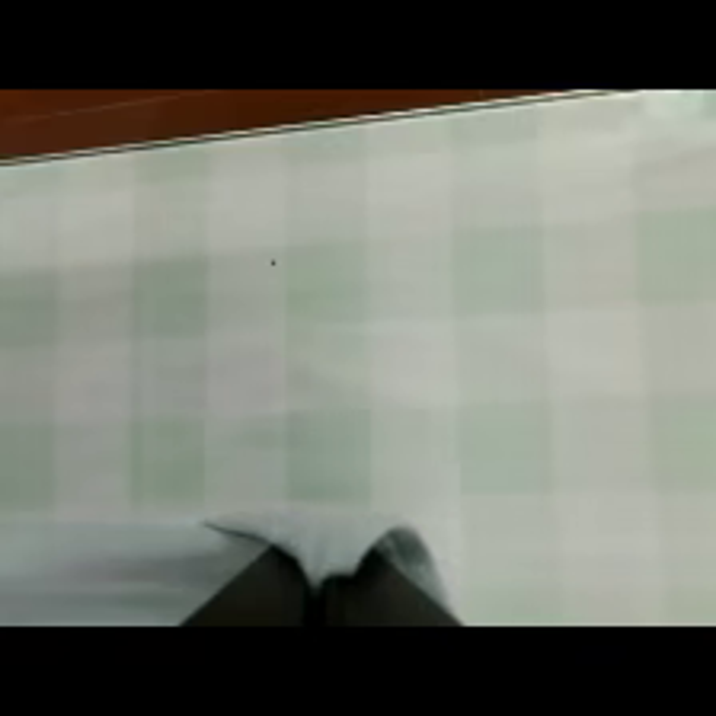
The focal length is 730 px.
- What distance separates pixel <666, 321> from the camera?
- Roughly 32.1 centimeters
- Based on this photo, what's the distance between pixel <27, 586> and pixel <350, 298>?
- Roughly 21.1 centimeters
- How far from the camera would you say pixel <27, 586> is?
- Roughly 35.9 centimeters
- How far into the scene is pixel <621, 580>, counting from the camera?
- Roughly 30.8 centimeters
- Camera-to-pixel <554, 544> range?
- Roughly 31.5 centimeters
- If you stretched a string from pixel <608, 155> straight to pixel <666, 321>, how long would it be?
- Roughly 8.2 centimeters
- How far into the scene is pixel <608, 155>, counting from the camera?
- Roughly 33.7 centimeters
